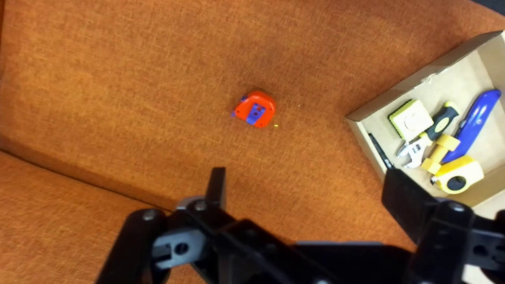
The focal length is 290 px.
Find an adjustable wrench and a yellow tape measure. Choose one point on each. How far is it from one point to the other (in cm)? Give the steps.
Adjustable wrench: pixel (427, 136), depth ≈ 49.6 cm
Yellow tape measure: pixel (463, 170), depth ≈ 48.8 cm
Gap across the image ≈ 7.9 cm
Depth gap = 49.6 - 48.8 = 0.8 cm
Distance = √(gap across the image² + depth gap²) = √(7.9² + 0.8²) = 7.9 cm
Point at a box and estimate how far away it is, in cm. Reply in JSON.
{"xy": [414, 81], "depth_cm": 45.3}
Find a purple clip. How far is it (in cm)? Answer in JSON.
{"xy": [256, 113], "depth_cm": 46.3}
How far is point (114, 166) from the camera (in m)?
0.522
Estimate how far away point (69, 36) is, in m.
0.469
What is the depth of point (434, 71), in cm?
44.4
